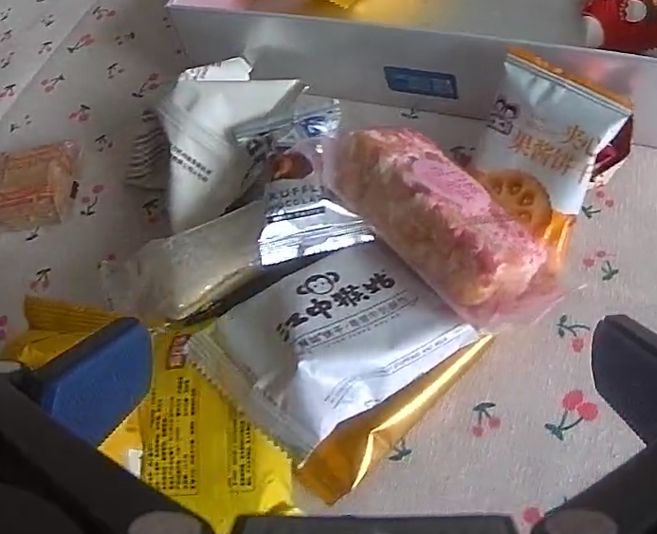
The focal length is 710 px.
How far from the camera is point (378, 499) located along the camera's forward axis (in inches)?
8.46

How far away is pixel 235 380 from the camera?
21.1 cm

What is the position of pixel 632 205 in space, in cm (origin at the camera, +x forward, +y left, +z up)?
(25.7, -11.8, 2.2)

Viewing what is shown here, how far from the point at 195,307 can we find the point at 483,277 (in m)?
0.100

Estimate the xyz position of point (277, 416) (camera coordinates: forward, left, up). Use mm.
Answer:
(197, 15, -43)

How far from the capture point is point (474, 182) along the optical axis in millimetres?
228

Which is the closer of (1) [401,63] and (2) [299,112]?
(2) [299,112]

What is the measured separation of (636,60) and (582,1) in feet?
0.375

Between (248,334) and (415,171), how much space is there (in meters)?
0.073

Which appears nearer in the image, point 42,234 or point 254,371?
point 254,371

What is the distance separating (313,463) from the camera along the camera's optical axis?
0.720 feet

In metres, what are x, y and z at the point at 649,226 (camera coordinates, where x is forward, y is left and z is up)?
(0.249, -0.122, 0.013)

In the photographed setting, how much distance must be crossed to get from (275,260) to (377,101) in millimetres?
113

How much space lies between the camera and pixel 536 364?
22.9 centimetres

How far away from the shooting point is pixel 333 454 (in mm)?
219

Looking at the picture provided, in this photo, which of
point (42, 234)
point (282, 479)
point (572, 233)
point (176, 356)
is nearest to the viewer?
point (282, 479)

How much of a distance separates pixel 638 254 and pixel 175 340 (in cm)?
16.8

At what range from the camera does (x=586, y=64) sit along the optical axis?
0.809 feet

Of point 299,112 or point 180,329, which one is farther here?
point 299,112

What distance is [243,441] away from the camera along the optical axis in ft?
0.665

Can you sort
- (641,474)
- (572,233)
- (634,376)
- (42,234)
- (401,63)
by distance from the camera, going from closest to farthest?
(641,474) < (634,376) < (572,233) < (401,63) < (42,234)

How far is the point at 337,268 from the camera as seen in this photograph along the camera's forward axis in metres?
0.231

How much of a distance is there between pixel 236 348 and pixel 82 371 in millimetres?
113
